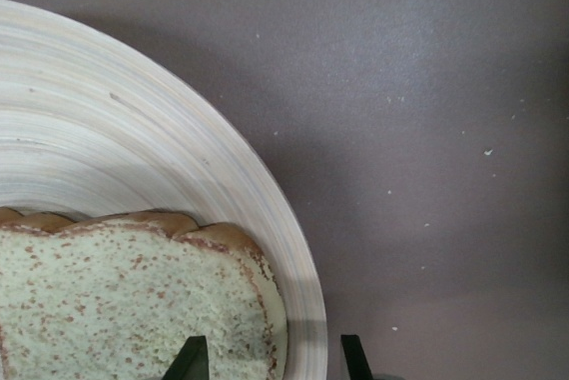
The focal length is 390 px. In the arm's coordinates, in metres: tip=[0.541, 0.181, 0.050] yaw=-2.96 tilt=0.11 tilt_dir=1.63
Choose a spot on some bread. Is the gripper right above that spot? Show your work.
Bread: at (118, 312)
Going straight down, the gripper lands at: (274, 342)
Gap right in the picture ≈ -0.072 m
Gap up in the picture ≈ 0.010 m
Picture right, in the arm's axes = (cos(yaw), sin(yaw)) = (cos(-2.96), sin(-2.96)) = (-0.984, -0.181)
Picture up, in the arm's axes = (-sin(yaw), cos(yaw)) = (0.181, -0.984)
Move = gap right × picture right + gap up × picture up = -0.072 × (-0.984, -0.181) + 0.010 × (0.181, -0.984) = (0.073, 0.003) m
Goal = tip + move = (0.541, 0.181) + (0.073, 0.003) = (0.614, 0.184) m
Length of the move = √(0.073² + 0.003²) = 0.073 m
Lined up (within 0.02 m)? 0.073 ≥ 0.02, so no
